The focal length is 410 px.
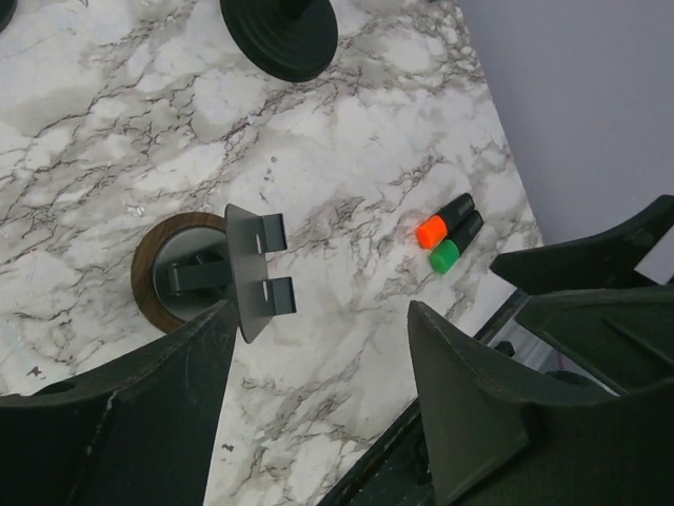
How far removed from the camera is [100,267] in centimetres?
26.7

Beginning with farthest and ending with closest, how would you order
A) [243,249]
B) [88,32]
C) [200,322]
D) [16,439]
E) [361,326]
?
[361,326] > [88,32] > [243,249] > [200,322] > [16,439]

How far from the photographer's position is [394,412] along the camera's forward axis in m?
0.406

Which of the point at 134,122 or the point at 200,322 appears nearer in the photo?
the point at 200,322

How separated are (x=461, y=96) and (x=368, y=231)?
0.253 meters

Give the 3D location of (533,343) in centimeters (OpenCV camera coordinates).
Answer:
(26.6, 11.7, 56.6)

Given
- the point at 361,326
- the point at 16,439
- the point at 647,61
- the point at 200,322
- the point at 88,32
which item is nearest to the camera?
the point at 16,439

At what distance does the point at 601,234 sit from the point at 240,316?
236 millimetres

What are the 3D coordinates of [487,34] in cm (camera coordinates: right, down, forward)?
(20.0, -30.6, 55.9)

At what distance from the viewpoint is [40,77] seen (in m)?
0.258

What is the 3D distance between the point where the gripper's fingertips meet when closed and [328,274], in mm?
226

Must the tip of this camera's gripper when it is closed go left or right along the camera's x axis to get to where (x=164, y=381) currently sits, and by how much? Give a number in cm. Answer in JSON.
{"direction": "left", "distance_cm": 3.1}

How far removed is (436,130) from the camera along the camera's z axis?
1.610 feet

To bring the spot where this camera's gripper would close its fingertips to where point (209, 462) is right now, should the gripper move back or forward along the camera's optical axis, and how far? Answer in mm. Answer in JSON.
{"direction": "back", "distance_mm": 30}

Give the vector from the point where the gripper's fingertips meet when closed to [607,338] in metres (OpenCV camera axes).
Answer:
(0.126, 0.017, 0.033)

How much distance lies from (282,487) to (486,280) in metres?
0.336

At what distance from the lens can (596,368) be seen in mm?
186

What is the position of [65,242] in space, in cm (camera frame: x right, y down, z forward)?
(-17.3, -1.0, 25.7)

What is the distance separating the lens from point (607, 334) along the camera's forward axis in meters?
0.182

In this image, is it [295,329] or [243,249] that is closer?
[243,249]

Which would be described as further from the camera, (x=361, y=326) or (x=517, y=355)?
(x=517, y=355)

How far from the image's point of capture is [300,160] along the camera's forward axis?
370 millimetres

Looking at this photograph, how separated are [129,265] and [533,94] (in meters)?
0.542

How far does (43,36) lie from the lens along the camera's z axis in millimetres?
262

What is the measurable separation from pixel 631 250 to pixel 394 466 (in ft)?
0.932

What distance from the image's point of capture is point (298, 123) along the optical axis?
14.65 inches

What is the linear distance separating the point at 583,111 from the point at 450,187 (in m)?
0.214
